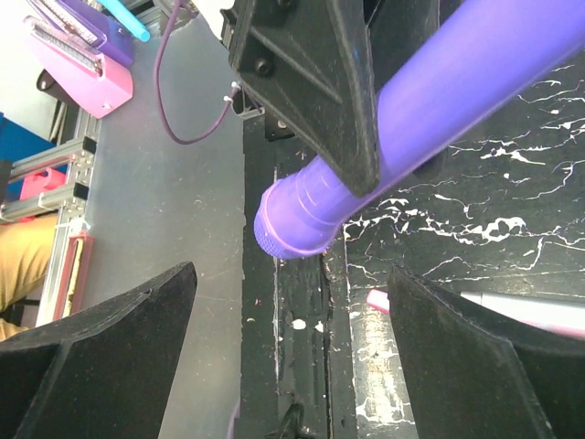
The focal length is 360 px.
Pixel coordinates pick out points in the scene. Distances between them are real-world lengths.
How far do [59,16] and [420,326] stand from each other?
89.1 centimetres

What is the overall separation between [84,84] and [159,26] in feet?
0.723

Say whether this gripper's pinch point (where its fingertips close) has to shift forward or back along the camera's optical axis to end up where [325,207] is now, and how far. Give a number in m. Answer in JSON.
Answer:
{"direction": "forward", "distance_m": 0.022}

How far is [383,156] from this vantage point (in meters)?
0.133

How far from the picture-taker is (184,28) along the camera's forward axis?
0.757m

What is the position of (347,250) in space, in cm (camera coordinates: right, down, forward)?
(7.0, 3.5, 46.1)

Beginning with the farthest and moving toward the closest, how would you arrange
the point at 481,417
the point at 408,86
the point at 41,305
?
1. the point at 41,305
2. the point at 408,86
3. the point at 481,417

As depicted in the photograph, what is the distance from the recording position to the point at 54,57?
657mm

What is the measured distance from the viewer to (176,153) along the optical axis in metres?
0.653

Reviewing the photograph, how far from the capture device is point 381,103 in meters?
0.129

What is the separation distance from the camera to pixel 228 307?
0.512 meters

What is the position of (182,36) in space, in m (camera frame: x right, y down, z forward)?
(-0.234, -0.396, 0.753)

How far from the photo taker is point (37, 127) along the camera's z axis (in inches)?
82.88

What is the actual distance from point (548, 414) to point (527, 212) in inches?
15.47

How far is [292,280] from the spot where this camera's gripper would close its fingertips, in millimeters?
340

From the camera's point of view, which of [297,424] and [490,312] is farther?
[297,424]

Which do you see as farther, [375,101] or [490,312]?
[375,101]

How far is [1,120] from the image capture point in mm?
1683

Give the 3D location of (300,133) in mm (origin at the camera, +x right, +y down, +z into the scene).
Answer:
(3, -38, 150)

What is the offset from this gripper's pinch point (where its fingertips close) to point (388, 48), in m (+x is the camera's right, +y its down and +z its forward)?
(0.044, -0.097, 0.008)

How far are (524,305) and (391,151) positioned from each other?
0.985 feet

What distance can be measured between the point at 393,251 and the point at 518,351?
38.2 centimetres

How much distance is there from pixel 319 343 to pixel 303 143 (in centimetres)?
28.7

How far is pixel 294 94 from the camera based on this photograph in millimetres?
153

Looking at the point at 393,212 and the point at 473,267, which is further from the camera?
the point at 393,212

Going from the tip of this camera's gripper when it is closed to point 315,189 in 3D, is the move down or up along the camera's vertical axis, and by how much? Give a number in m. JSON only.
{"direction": "up", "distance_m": 0.035}

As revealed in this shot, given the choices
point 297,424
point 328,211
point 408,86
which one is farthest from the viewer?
point 297,424
